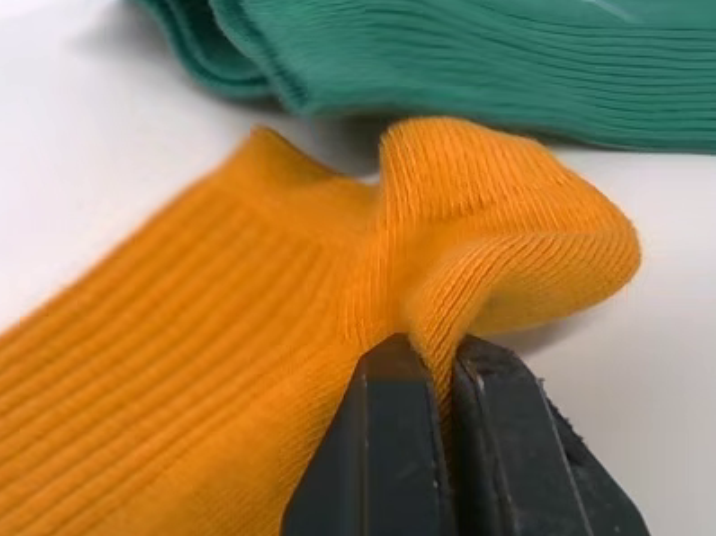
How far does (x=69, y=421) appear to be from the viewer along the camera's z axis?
0.097 meters

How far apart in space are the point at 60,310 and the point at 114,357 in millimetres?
13

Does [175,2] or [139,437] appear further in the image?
[175,2]

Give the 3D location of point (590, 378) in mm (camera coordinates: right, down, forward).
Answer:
(38, 18, 116)

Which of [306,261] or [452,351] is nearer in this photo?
[452,351]

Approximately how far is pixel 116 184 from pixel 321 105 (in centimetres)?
4.3

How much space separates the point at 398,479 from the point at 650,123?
0.401ft

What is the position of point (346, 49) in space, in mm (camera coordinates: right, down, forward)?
(-2, -40, 130)

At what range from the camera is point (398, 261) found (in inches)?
4.21

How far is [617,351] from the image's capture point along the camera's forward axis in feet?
0.394

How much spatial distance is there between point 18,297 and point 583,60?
0.126 metres

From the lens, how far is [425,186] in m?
0.113

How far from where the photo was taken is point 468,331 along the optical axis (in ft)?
0.322

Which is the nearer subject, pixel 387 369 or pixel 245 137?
pixel 387 369

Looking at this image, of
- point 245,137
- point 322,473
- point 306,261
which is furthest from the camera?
point 245,137

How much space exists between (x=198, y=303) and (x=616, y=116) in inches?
3.93

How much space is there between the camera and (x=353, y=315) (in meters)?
0.104

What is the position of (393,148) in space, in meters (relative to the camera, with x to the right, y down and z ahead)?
(0.006, -0.020, 0.120)

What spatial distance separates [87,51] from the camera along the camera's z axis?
0.527 feet

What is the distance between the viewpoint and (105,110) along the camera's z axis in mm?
149

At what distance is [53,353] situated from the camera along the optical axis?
10.5 centimetres

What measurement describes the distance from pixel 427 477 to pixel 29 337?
0.071 metres

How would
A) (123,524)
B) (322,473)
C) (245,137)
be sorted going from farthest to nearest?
(245,137), (123,524), (322,473)
